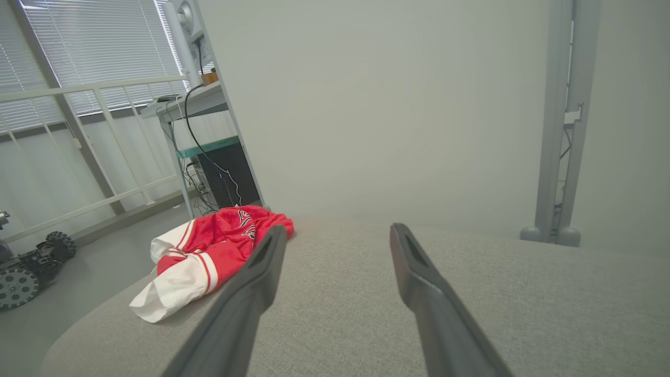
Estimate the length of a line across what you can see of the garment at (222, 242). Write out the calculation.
Actual span ≈ 25.0 cm
Endpoints: (146, 285), (277, 213)
Span in the image = sqrt((277 - 146)^2 + (285 - 213)^2) = 149 px
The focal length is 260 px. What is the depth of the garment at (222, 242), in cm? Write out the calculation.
Distance from the camera = focal length * actual span / span in the image = 260 * 25.0 / 149 = 43.6 cm
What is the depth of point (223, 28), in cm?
85.2
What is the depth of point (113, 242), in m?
1.80
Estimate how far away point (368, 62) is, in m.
0.64
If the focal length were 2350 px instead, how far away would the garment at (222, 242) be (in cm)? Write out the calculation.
Distance from the camera = focal length * actual span / span in the image = 2350 * 25.0 / 149 = 394.3 cm
